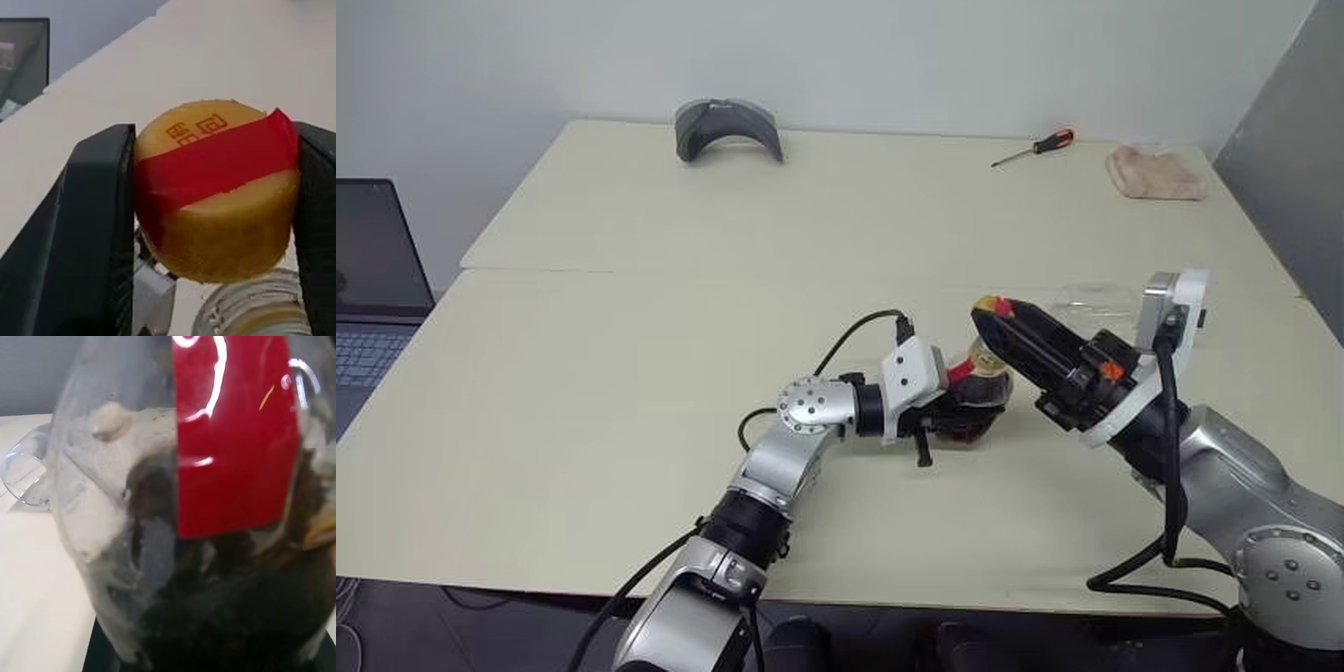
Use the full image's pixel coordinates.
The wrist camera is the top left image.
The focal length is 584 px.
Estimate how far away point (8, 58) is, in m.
1.04
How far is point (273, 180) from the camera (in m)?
0.09
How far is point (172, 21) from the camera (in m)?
0.82
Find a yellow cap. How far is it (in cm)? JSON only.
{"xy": [215, 192], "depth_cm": 8.5}
